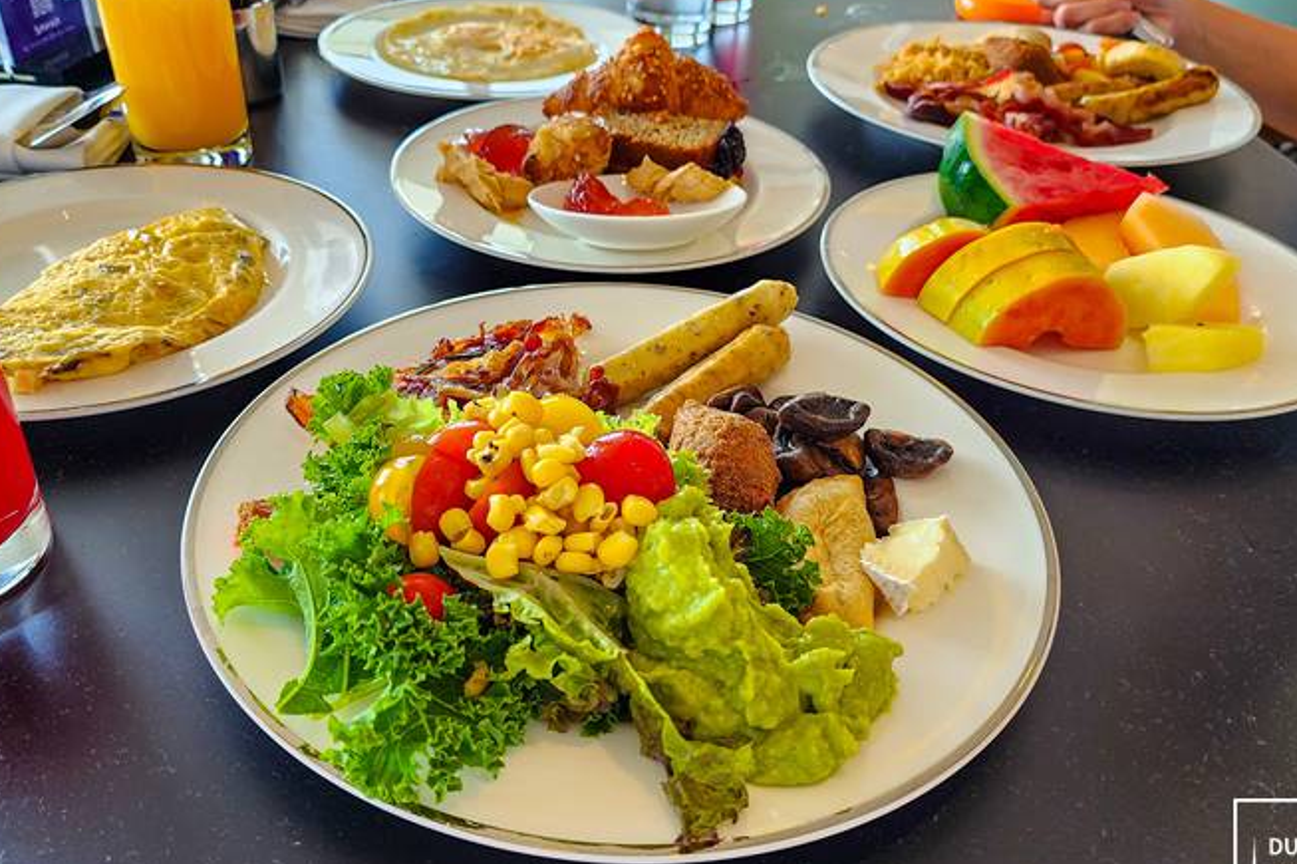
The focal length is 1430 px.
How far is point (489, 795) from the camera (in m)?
0.418
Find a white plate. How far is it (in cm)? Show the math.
Pixel: (610, 771)
Opposite edges: (181, 569), (1051, 628)
Size in pixels = √((1051 - 181)² + (628 - 569)²) = 872 px
Physical size ≈ 28.0 cm
Distance from the camera = focal length · physical size / size in pixels = 1430 · 28.0 / 872 = 45.9 cm
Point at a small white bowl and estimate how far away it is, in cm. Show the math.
Pixel: (634, 223)
Opposite edges: (535, 213), (737, 213)
Size in pixels = 737 - 535 = 202 px
Physical size ≈ 9.4 cm
Distance from the camera = focal length · physical size / size in pixels = 1430 · 9.4 / 202 = 66.5 cm
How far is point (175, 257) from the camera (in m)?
0.643
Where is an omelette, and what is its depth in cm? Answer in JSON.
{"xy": [132, 298], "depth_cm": 61.0}
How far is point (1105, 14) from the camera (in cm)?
94.8
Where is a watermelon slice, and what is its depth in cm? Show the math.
Pixel: (1027, 177)
Opposite edges: (942, 165), (1162, 191)
Size in pixels = √((1162 - 942)² + (191 - 165)²) = 222 px
Physical size ≈ 10.8 cm
Distance from the camera = focal length · physical size / size in pixels = 1430 · 10.8 / 222 = 69.6 cm
